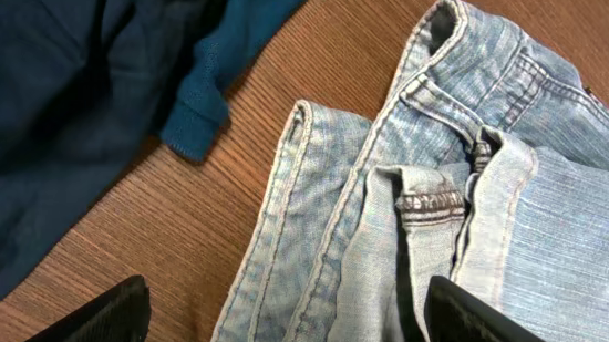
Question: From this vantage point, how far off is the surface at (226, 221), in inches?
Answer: The estimated depth of the surface at (226, 221) from the camera is 6.4 in.

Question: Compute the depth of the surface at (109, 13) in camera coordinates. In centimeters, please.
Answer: From where the picture was taken, the surface at (109, 13) is about 11.9 cm away.

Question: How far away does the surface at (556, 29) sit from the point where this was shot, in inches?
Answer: In this image, the depth of the surface at (556, 29) is roughly 9.6 in.

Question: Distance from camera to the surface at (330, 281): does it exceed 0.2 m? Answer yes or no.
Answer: no

